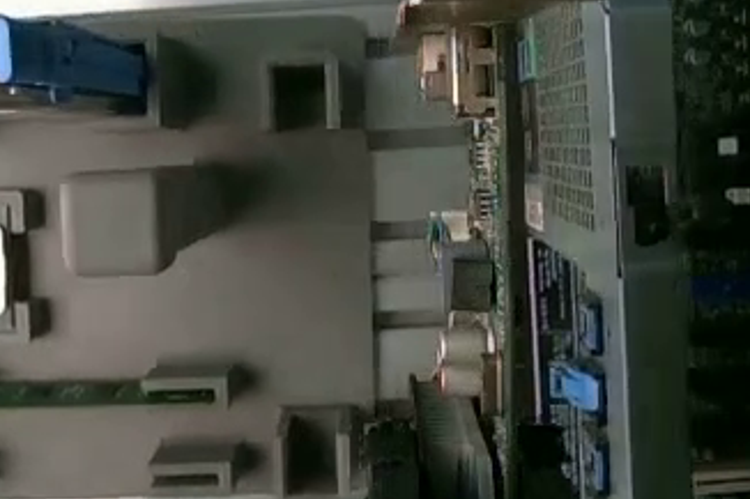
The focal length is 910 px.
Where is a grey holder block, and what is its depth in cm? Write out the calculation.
Position in the image: (187, 465)
Opposite edges: (150, 469), (235, 469)
Apparent size = 235 − 150 = 85 px
Real size ≈ 3.6 cm
Depth = focal length × real size / apparent size = 910 × 3.6 / 85 = 38.5 cm
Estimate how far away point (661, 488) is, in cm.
23.3
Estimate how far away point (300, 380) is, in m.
0.396
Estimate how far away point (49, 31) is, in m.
0.246
